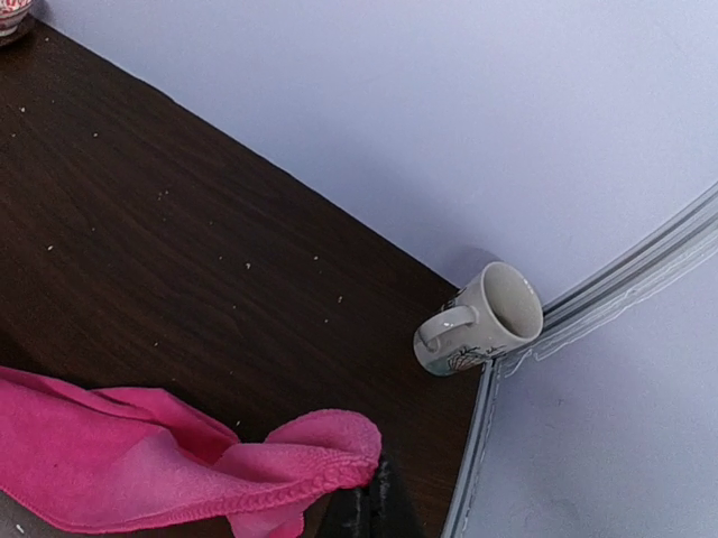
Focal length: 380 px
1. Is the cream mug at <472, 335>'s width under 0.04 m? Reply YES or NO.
NO
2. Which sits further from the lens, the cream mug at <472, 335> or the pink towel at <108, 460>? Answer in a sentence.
Looking at the pink towel at <108, 460> and the cream mug at <472, 335>, the one further back is the cream mug.
